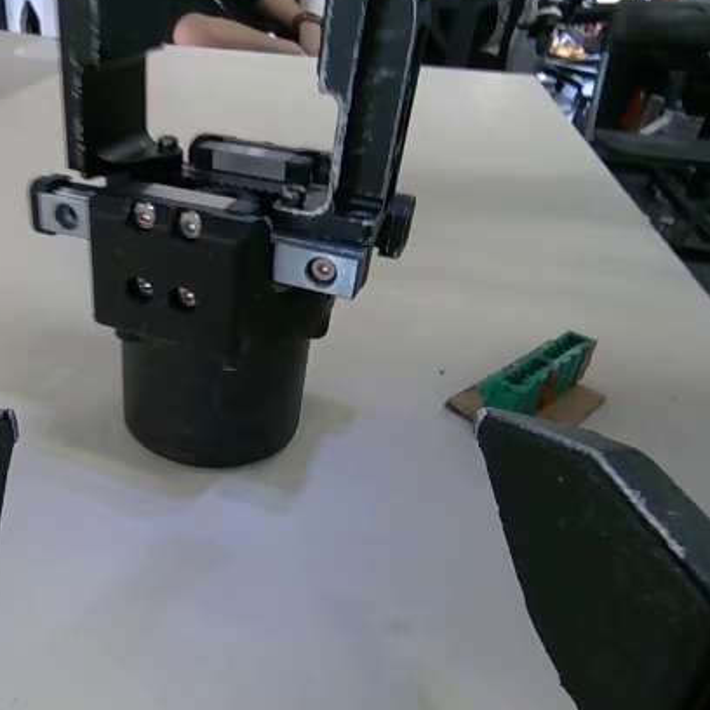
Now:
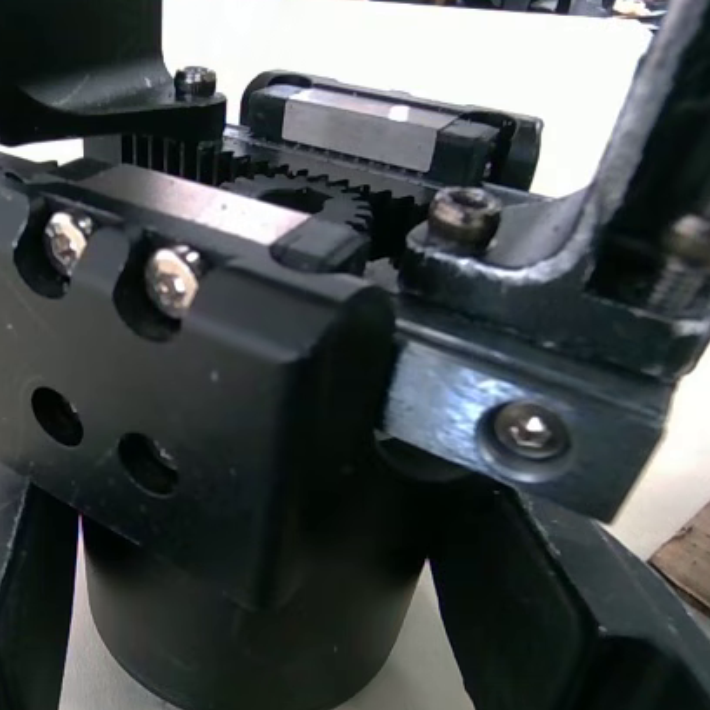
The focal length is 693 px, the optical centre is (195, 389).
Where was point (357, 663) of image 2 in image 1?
[274, 425]
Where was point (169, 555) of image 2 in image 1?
[184, 338]
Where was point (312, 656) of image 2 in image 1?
[250, 410]
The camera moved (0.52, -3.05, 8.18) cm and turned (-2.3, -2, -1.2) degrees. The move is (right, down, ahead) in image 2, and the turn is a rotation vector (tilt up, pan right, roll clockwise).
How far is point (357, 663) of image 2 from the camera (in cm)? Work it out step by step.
In image 1: (274, 425)
Lens distortion: small
Without the rotation = (274, 425) rotated by (2.3, 2, 1.2) degrees = (298, 399)
Parallax in y = 399 − 663 = -264 px
Pixels from centre = 399 − 389 = 10 px
Depth = (focal length × move down − pixels from centre × move ahead) / parallax = (693 × (-3.05) − 10 × 8.18) / (-264) = (-2113.65 − 81.8) / (-264) = -2195.45 / (-264) = 8.3 cm
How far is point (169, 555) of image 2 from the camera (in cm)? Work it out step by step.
In image 1: (184, 338)
Lens distortion: small
Without the rotation = (184, 338) rotated by (2.3, 2, 1.2) degrees = (210, 310)
Parallax in y = 310 − 555 = -245 px
Pixels from centre = 310 − 389 = -79 px
Depth = (focal length × move down − pixels from centre × move ahead) / parallax = (693 × (-3.05) − (-79) × 8.18) / (-245) = (-2113.65 − (-646.22)) / (-245) = -1467.43 / (-245) = 6.0 cm
